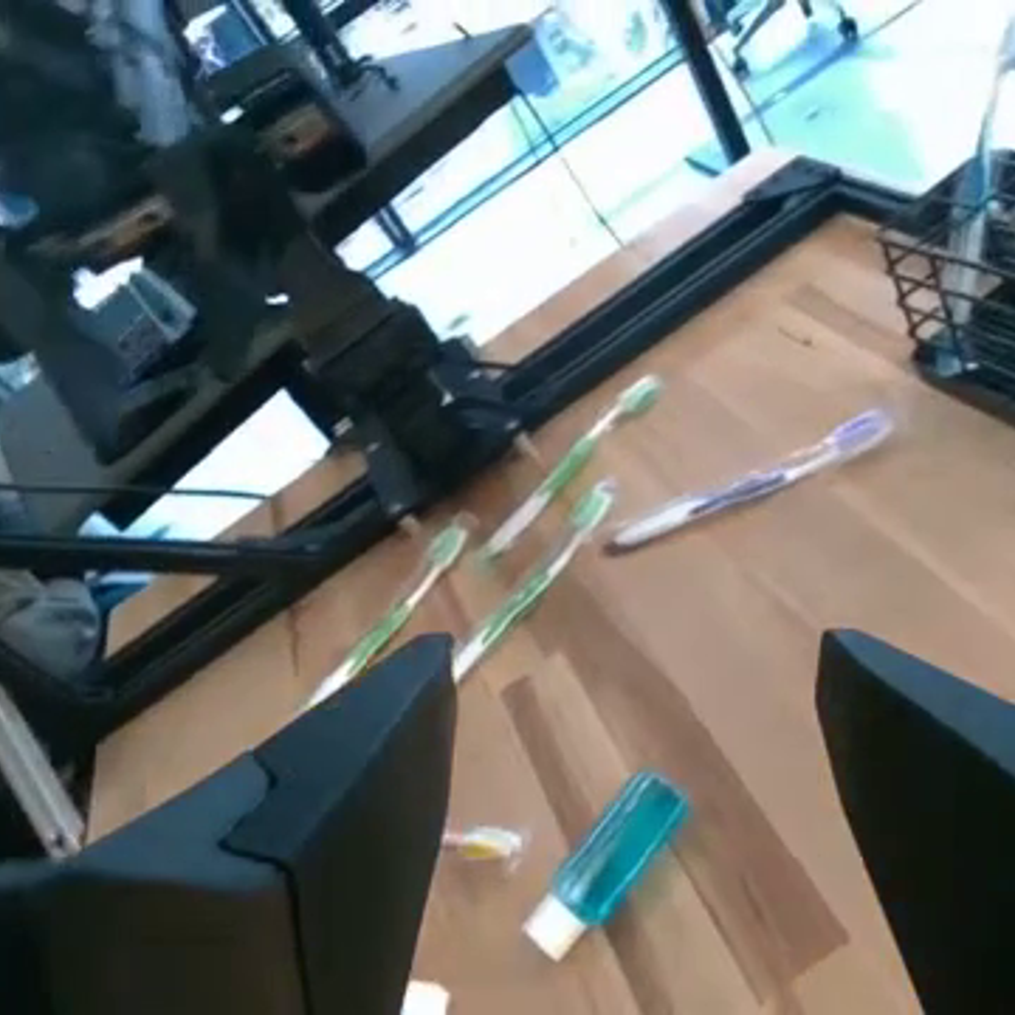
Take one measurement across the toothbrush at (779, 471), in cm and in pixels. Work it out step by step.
True span ≈ 18.8 cm
Edge pixels: (607, 550), (891, 420)
Span in pixels = √((891 - 607)² + (550 - 420)²) = 312 px
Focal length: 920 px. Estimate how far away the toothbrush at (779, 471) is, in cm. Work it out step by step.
Depth = focal length × true span / span in pixels = 920 × 18.8 / 312 = 55.4 cm
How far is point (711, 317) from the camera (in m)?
0.710
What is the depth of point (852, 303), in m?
0.631
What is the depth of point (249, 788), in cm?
6.8
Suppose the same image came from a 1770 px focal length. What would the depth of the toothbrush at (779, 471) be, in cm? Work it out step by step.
Depth = focal length × true span / span in pixels = 1770 × 18.8 / 312 = 106.7 cm
